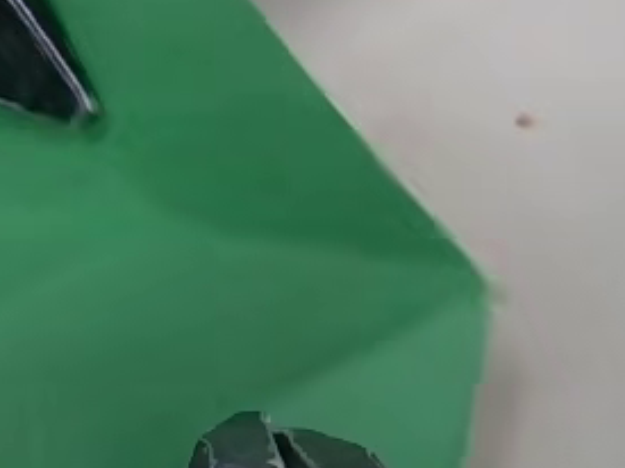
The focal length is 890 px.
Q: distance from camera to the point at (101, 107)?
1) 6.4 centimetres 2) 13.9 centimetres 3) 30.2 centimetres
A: 2
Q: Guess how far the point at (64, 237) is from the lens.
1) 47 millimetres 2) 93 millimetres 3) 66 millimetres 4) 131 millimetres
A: 4
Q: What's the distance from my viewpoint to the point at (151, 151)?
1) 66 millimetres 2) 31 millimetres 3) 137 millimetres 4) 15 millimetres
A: 3
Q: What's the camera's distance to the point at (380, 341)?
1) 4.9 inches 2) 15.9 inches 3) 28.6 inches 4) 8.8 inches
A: 1
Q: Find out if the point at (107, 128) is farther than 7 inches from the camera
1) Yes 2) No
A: 2
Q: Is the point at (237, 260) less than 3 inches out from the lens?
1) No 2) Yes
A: 1
